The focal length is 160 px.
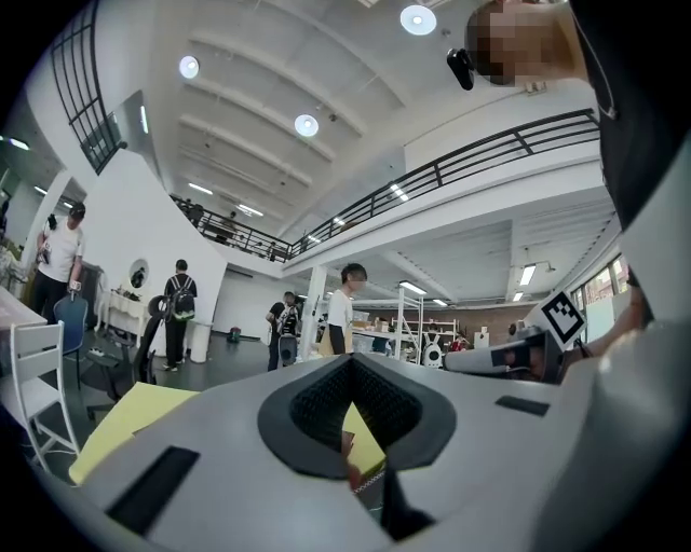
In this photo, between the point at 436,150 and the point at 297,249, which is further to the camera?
the point at 297,249

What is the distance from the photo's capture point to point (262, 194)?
6.568m

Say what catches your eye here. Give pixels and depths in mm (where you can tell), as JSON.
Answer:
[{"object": "backpack wearer", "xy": [178, 313]}, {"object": "white shirt", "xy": [342, 315], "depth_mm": 1324}, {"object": "yellow table", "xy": [127, 422]}]

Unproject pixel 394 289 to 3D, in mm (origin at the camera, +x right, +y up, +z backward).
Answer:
(1660, -581, -5613)

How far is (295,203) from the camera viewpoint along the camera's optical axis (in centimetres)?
695.6

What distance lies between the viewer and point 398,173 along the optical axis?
4850mm

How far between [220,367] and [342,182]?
534.1 centimetres

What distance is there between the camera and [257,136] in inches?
159.23

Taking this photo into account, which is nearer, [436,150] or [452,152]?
[452,152]

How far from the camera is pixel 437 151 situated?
2.256m

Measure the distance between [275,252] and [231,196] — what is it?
4.101 m

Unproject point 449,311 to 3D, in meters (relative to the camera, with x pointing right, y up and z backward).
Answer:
(4.118, -1.539, -5.876)

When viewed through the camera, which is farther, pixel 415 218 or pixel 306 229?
pixel 306 229

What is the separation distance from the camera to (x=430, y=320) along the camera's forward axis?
6.239 meters

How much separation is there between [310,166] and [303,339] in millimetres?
5787

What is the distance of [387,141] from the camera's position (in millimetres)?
3184

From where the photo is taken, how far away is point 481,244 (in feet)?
7.268

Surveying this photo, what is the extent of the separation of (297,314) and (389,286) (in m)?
3.600
